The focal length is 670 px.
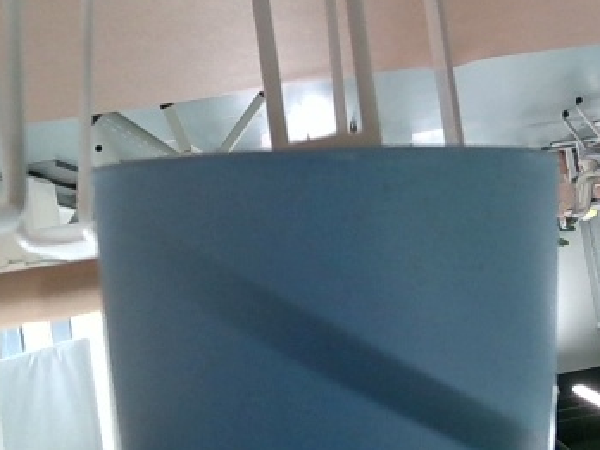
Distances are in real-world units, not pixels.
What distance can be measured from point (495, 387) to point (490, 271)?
1.6 cm

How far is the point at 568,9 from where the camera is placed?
502 mm

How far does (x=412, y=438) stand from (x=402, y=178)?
34 mm

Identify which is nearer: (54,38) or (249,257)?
(249,257)

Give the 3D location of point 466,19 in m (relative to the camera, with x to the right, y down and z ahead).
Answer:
(0.129, -0.160, 0.502)

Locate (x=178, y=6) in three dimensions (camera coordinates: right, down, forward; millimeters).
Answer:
(-71, -131, 410)

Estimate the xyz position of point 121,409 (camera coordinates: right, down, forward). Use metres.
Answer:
(-0.026, 0.027, 0.104)

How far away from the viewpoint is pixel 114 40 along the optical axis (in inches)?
17.98

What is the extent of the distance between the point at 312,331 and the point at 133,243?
0.094ft

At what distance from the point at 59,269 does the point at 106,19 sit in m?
0.296

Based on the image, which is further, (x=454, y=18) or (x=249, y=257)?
(x=454, y=18)

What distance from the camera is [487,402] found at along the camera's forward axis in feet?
0.293

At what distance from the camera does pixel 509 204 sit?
89 mm

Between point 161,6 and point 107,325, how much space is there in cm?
33.6

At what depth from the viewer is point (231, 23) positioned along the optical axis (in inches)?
17.67

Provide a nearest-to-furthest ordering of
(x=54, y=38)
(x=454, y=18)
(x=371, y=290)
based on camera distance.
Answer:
(x=371, y=290)
(x=54, y=38)
(x=454, y=18)

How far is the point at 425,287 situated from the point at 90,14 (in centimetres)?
34.6

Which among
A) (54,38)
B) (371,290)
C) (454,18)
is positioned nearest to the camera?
(371,290)

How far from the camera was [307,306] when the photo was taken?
0.084 metres

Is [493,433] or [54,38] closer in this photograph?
[493,433]

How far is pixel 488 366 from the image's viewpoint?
89 mm

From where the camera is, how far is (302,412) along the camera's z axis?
0.281 feet

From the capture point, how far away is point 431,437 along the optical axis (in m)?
0.087
